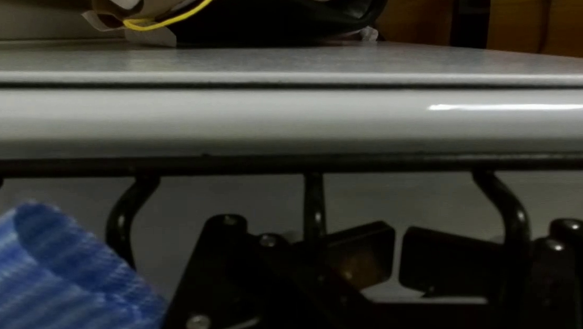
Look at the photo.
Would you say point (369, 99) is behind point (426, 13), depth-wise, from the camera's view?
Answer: Nope.
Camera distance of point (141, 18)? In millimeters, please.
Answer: 368
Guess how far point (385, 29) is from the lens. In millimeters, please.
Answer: 966
